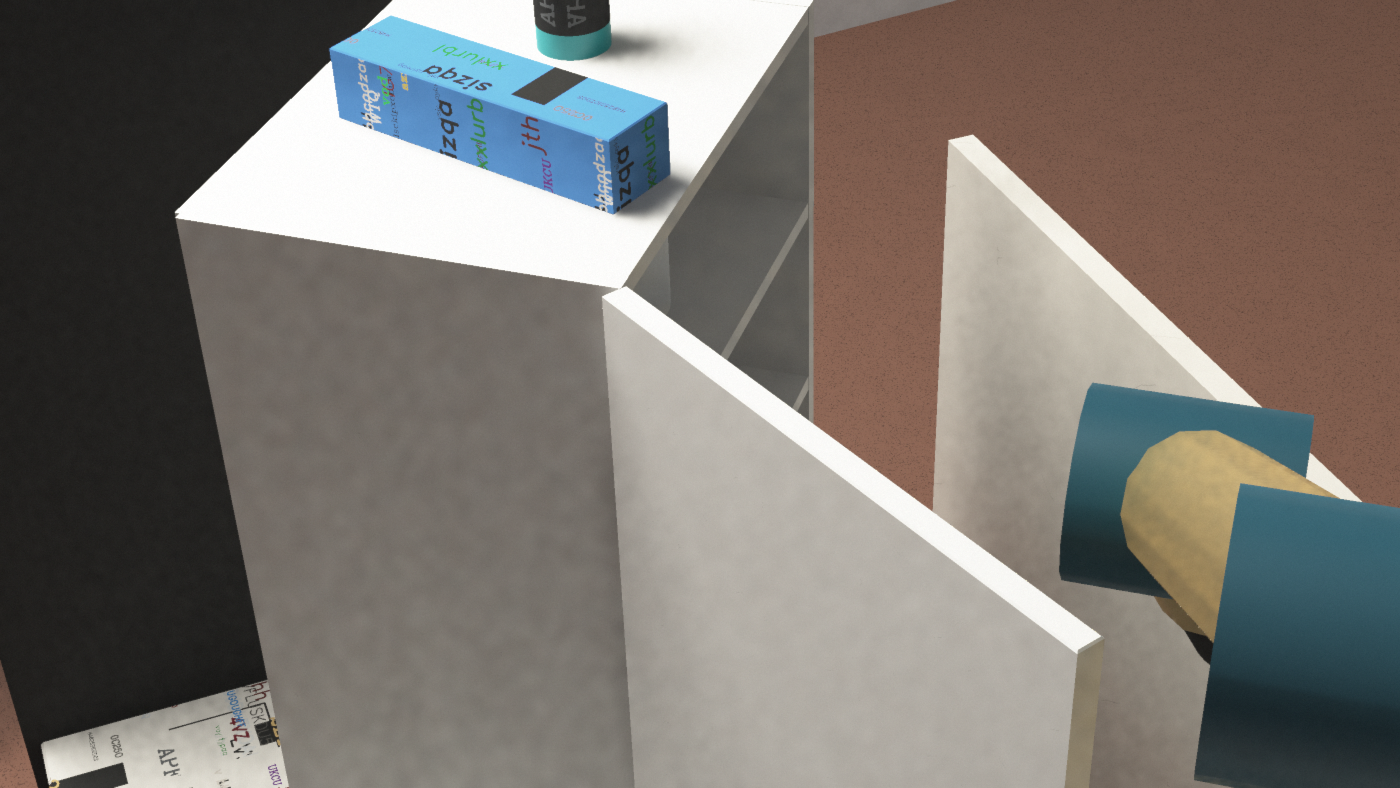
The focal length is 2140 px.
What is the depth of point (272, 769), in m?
1.495
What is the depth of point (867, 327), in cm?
301.1
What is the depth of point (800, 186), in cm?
131.1
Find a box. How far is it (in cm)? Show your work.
Position in the image: (503, 112)
Opposite edges: (482, 167), (517, 55)
Size in the image = sqrt((517 - 482)^2 + (167 - 55)^2) = 117 px
True size: about 6.2 cm
Distance = focal length * true size / size in the image = 2140 * 6.2 / 117 = 113.4 cm
